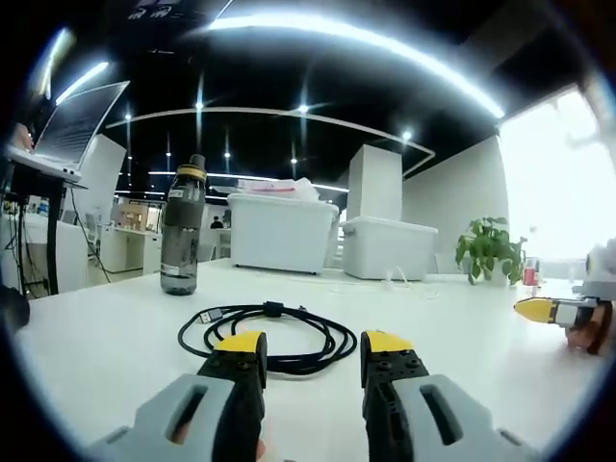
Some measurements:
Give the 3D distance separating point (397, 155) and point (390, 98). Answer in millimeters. About 1194 mm
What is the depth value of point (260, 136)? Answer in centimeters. About 357.3 cm
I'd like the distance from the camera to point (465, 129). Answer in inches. About 84.1 in
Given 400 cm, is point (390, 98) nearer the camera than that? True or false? True
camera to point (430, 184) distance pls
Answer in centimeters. About 337.4 cm
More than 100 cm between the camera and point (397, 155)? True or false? True
